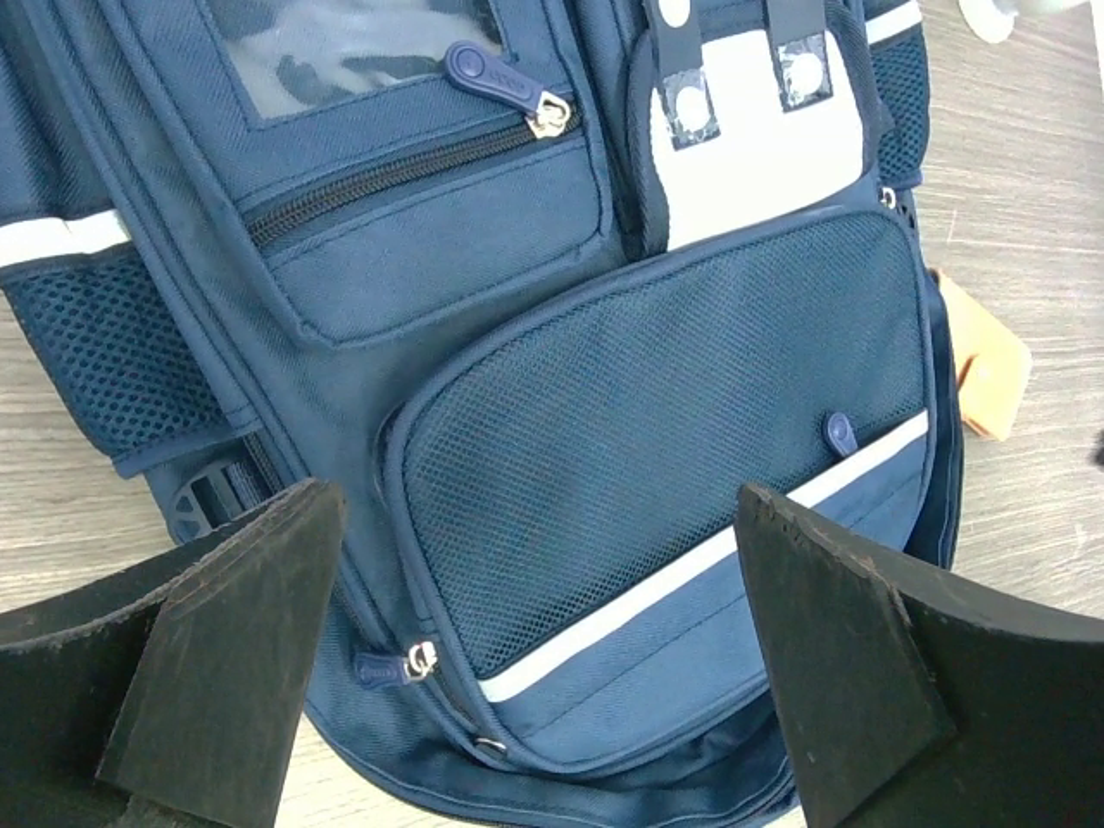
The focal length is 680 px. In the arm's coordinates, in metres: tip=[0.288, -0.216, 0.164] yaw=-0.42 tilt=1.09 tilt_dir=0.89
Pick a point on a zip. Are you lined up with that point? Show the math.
Zip: at (476, 73)
Spot straight below the gripper: (456, 506)
Error right in the picture ≈ -0.004 m
Error up in the picture ≈ 0.124 m
Picture right, in the arm's axes = (cos(yaw), sin(yaw)) = (cos(-0.42), sin(-0.42)) = (0.913, -0.408)
Picture up, in the arm's axes = (-sin(yaw), cos(yaw)) = (0.408, 0.913)
Move = error right * picture right + error up * picture up = -0.004 * (0.913, -0.408) + 0.124 * (0.408, 0.913) = (0.047, 0.115) m
Target = tip + move = (0.288, -0.216) + (0.047, 0.115) = (0.335, -0.101) m
Distance to move = sqrt(0.047^2 + 0.115^2) = 0.124 m
Lined up (within 0.02 m)? 0.124 >= 0.02, so no
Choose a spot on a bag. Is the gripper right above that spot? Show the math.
Bag: at (542, 275)
Spot straight below the gripper: (456, 506)
Error right in the picture ≈ 0.023 m
Error up in the picture ≈ 0.071 m
Picture right, in the arm's axes = (cos(yaw), sin(yaw)) = (cos(-0.42), sin(-0.42)) = (0.913, -0.408)
Picture up, in the arm's axes = (-sin(yaw), cos(yaw)) = (0.408, 0.913)
Move = error right * picture right + error up * picture up = 0.023 * (0.913, -0.408) + 0.071 * (0.408, 0.913) = (0.050, 0.055) m
Target = tip + move = (0.288, -0.216) + (0.050, 0.055) = (0.338, -0.161) m
Distance to move = sqrt(0.050^2 + 0.055^2) = 0.074 m
Lined up (within 0.02 m)? 0.074 >= 0.02, so no
